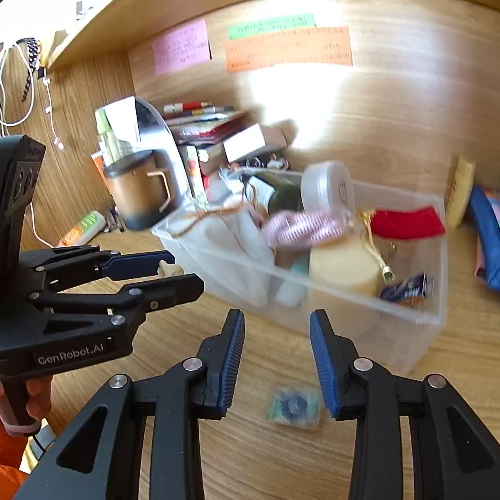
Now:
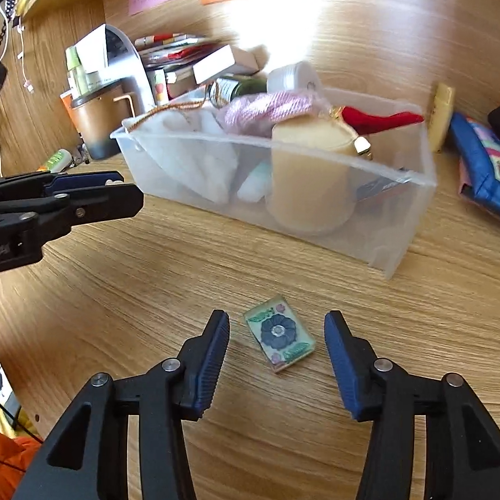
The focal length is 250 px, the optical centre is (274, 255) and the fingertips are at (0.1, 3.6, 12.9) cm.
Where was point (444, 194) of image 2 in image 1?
[460, 279]
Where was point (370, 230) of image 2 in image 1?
[394, 334]
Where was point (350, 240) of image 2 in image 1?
[377, 344]
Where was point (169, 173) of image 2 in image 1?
[213, 276]
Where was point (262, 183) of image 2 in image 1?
[298, 288]
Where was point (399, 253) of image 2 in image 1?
[415, 360]
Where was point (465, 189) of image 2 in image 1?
[481, 273]
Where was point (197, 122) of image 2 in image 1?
[236, 226]
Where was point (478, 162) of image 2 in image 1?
[493, 249]
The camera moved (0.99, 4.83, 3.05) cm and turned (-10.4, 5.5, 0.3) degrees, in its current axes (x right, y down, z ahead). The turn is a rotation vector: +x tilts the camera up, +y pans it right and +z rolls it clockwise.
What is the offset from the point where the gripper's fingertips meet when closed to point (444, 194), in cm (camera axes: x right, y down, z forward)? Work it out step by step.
Match in image 1: (460, 279)
Lens distortion: too large to triangulate
Depth ≈ 21.7 cm
Right of the camera ≈ 18.1 cm
Down from the camera ≈ -6.5 cm
Offset = (right, down, depth) − fingertips = (18.1, -6.5, 21.7) − (0.1, 3.6, 12.9) = (18.0, -10.1, 8.8) cm
Would the fingertips close on that exact spot? no
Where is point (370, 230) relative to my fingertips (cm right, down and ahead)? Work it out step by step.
Match in image 1: (394, 334)
Lens distortion: too large to triangulate
Depth ≈ 13.9 cm
Right of the camera ≈ 5.6 cm
Down from the camera ≈ -1.5 cm
Offset = (right, down, depth) − fingertips = (5.6, -1.5, 13.9) − (0.1, 3.6, 12.9) = (5.5, -5.1, 1.0) cm
Would the fingertips close on that exact spot? no
